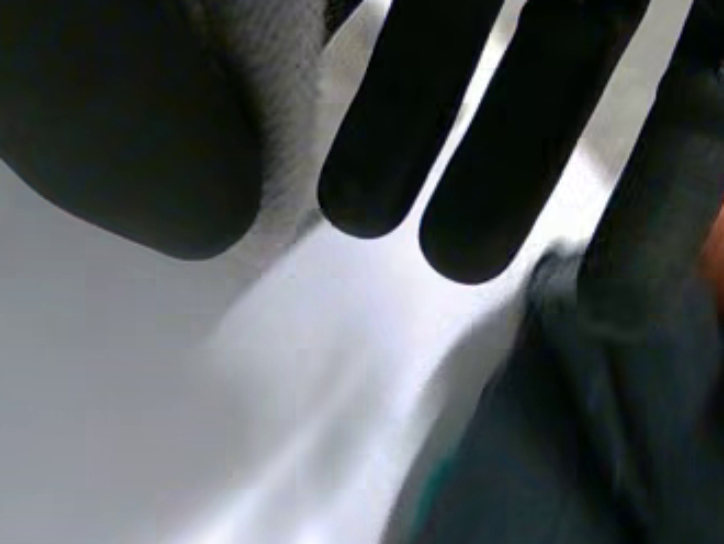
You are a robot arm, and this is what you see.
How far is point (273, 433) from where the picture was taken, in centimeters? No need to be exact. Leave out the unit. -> 23
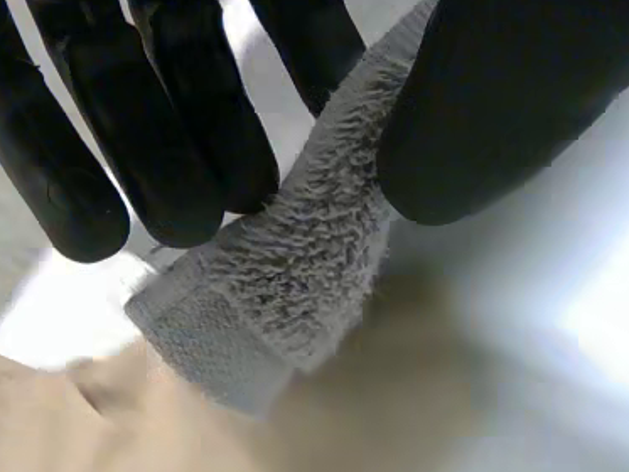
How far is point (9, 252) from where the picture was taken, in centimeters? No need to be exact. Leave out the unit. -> 59
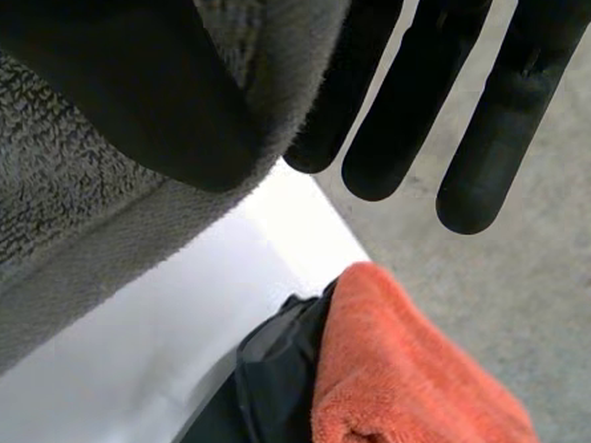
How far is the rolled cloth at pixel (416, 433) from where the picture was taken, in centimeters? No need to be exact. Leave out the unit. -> 22
